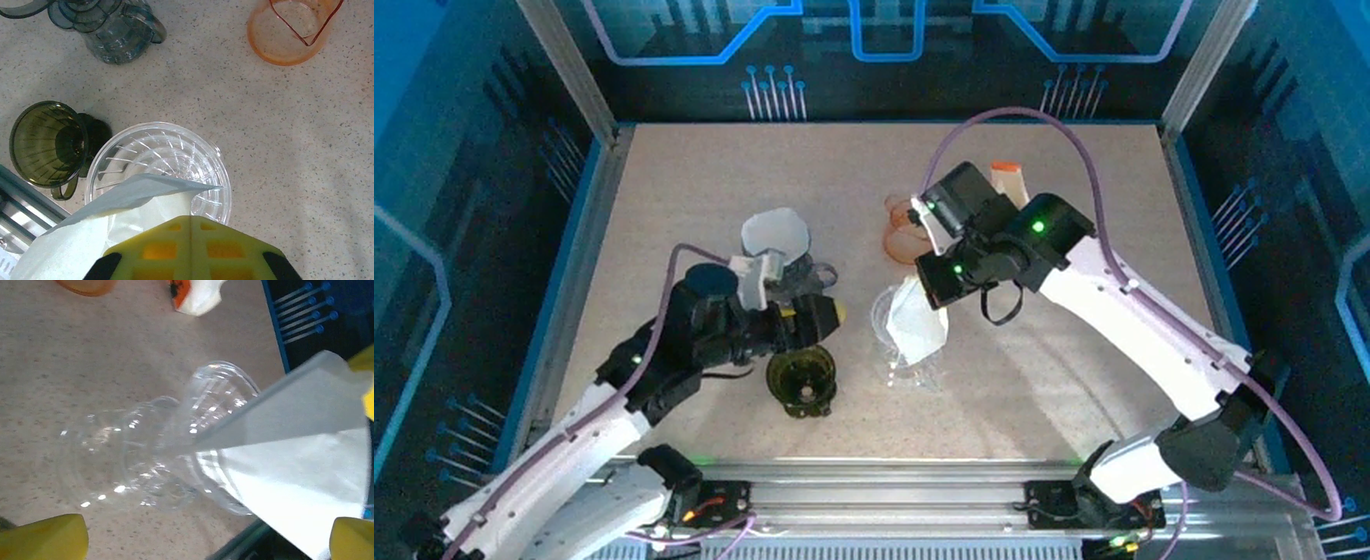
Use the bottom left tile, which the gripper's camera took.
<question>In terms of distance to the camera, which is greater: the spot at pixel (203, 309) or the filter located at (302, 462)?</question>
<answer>The spot at pixel (203, 309)</answer>
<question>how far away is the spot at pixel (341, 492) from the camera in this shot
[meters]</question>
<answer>About 0.166 meters</answer>
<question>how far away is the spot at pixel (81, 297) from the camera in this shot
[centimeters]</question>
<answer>About 34.1 centimeters</answer>
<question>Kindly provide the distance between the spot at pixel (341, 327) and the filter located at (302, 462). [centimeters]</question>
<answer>About 63.4 centimeters</answer>
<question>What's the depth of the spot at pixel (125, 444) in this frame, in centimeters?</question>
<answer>About 34.0 centimeters</answer>
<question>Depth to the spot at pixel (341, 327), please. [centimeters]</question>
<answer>About 67.2 centimeters</answer>
